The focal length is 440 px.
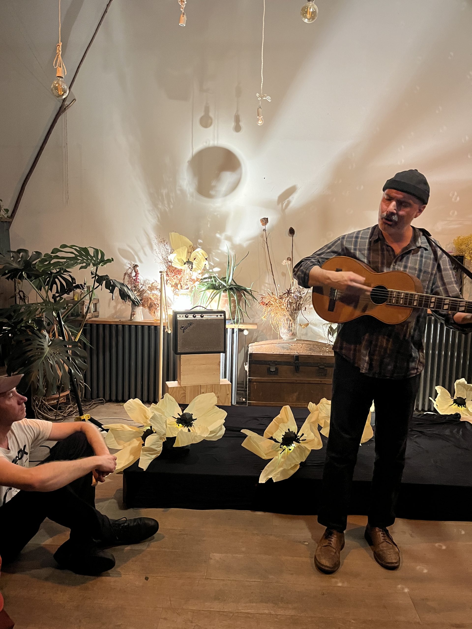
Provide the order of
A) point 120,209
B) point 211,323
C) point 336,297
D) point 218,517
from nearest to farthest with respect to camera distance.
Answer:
point 336,297 → point 218,517 → point 211,323 → point 120,209

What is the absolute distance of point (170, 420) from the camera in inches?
92.4

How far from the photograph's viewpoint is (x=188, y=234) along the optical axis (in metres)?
4.08

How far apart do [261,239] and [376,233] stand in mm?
2439

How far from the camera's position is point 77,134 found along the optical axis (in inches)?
158

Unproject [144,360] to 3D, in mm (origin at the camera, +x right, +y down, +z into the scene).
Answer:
(-829, 419, 4008)

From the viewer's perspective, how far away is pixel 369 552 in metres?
1.86

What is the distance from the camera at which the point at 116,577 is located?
65.7 inches

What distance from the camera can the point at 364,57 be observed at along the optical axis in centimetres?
389

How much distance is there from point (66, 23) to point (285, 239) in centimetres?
275

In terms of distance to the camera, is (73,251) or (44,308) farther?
(73,251)

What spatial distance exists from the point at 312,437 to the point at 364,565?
0.61 metres

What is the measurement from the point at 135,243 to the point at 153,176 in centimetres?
64

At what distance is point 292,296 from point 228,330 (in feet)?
2.09

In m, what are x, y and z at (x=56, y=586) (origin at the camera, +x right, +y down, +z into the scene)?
(-0.66, 1.00, 1.62)

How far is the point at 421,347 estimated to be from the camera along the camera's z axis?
1699 mm

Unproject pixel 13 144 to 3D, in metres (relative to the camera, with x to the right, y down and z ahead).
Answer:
(-2.03, -1.55, 4.02)

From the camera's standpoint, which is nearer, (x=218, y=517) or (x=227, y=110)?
(x=218, y=517)

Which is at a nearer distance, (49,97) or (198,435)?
(198,435)

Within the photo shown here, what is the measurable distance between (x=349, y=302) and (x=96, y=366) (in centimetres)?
296

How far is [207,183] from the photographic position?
159 inches

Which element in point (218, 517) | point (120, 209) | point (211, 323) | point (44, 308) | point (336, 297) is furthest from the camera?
point (120, 209)

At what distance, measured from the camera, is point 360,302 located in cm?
165
